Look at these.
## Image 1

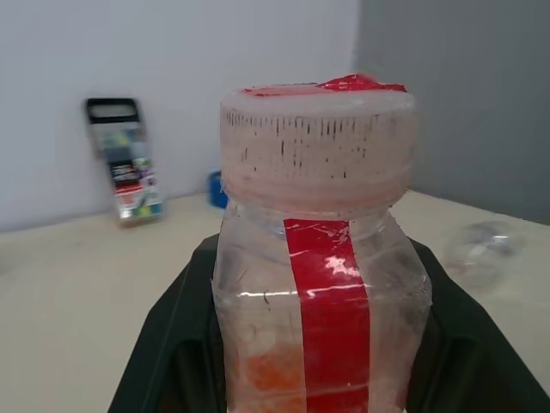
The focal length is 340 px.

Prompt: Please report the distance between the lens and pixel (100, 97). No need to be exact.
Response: The distance from the camera to pixel (100, 97) comes out to 0.52 m.

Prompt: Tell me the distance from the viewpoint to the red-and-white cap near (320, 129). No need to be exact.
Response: Seen from the camera, the red-and-white cap near (320, 129) lies at a depth of 0.06 m.

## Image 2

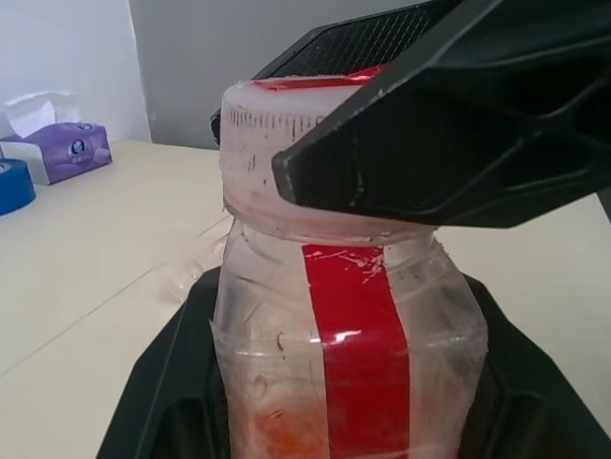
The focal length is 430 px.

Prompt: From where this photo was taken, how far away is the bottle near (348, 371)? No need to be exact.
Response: The depth of the bottle near (348, 371) is 0.06 m.

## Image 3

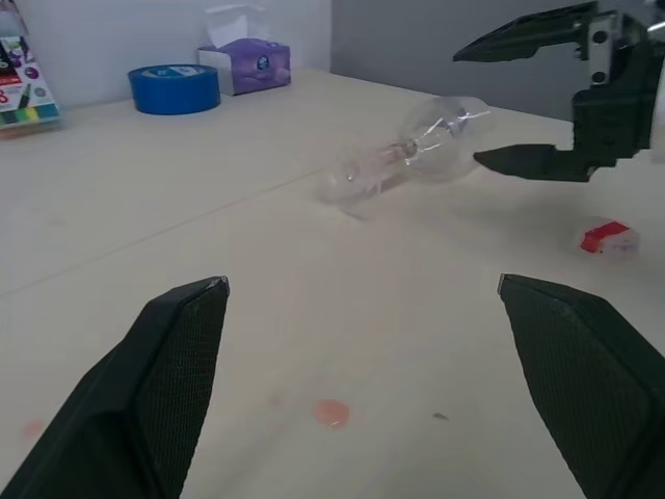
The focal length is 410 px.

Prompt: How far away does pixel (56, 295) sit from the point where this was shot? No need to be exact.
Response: Pixel (56, 295) sits 0.24 m from the camera.

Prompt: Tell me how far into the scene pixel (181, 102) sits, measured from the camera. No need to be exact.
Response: From the viewpoint of this photo, pixel (181, 102) is 0.54 m away.

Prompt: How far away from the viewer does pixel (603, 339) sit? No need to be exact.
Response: Pixel (603, 339) appears at a camera distance of 0.07 m.

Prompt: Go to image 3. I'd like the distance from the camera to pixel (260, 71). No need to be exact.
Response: From where the picture was taken, pixel (260, 71) is about 0.65 m away.

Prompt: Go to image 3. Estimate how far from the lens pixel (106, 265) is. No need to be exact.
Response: The camera is separated from pixel (106, 265) by 0.26 m.

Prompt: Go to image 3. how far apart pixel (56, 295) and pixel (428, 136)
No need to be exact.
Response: The direct distance between pixel (56, 295) and pixel (428, 136) works out to 0.30 m.

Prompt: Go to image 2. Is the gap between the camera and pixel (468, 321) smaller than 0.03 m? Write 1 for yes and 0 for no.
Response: 0

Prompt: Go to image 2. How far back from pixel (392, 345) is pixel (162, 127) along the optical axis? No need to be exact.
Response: Pixel (162, 127) sits deeper in the scene than pixel (392, 345), by 0.82 m.

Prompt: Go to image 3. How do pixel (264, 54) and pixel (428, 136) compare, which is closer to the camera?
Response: Comparing pixel (264, 54) with pixel (428, 136), the nearer to the camera is pixel (428, 136).

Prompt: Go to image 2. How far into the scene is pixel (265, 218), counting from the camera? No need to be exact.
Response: Along the camera's viewing axis, pixel (265, 218) is 0.06 m out.

